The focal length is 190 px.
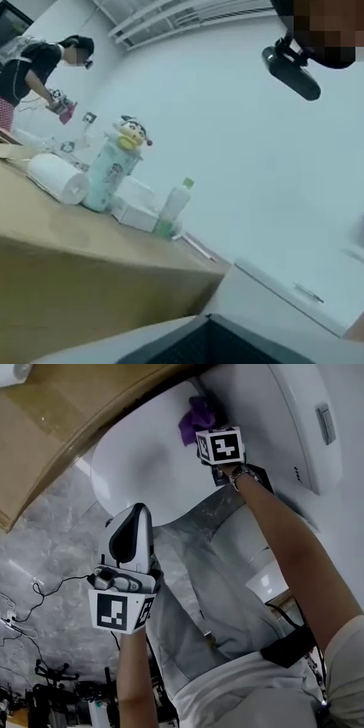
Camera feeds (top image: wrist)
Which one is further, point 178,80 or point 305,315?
point 178,80

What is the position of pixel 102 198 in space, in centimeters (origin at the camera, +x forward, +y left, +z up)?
(39.9, 17.4, -3.1)

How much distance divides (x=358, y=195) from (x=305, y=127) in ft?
1.251

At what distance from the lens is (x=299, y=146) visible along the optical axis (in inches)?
28.16

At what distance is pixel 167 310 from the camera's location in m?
0.340

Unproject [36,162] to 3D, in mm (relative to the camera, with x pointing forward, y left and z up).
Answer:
(323, 279, 49)

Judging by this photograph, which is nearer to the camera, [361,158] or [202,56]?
[361,158]

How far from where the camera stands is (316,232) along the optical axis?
1.730 feet

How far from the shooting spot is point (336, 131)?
647mm

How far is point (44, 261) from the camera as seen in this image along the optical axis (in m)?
0.154

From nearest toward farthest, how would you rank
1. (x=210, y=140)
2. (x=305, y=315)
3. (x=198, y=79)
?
(x=305, y=315), (x=210, y=140), (x=198, y=79)

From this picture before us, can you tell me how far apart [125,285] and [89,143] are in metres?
0.316

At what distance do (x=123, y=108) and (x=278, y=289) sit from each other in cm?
217.5

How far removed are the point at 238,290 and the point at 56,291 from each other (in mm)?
367

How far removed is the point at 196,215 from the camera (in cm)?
84.4

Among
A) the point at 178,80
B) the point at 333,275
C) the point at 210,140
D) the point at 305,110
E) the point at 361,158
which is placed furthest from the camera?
the point at 178,80

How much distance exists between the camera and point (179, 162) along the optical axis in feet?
3.549

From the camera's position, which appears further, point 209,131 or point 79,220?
point 209,131

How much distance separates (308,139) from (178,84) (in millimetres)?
1210

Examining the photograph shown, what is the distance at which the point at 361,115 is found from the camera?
0.607m

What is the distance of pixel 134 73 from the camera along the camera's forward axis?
96.33 inches

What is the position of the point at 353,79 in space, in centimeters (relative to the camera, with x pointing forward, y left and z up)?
(70.4, -84.7, 59.0)

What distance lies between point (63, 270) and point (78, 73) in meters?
3.798
